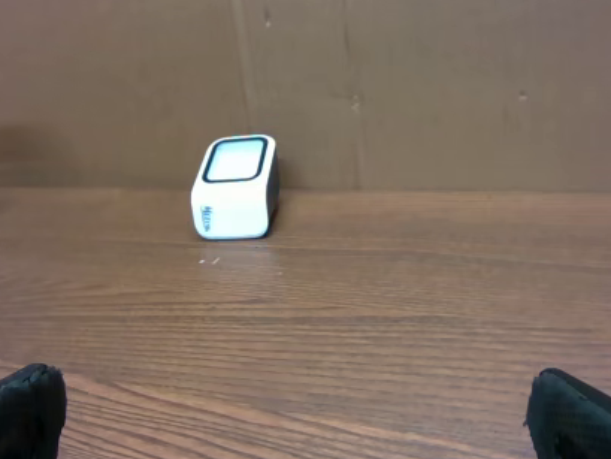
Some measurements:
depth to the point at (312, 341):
39.2 cm.
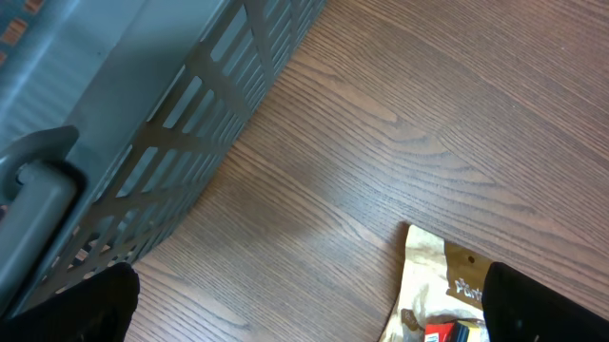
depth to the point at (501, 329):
8.8 cm.
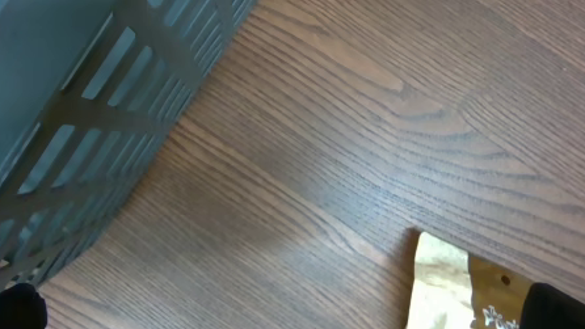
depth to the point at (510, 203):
34.8 cm.
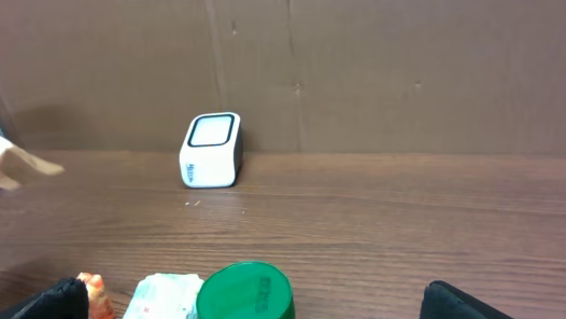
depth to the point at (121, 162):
70.4 cm.
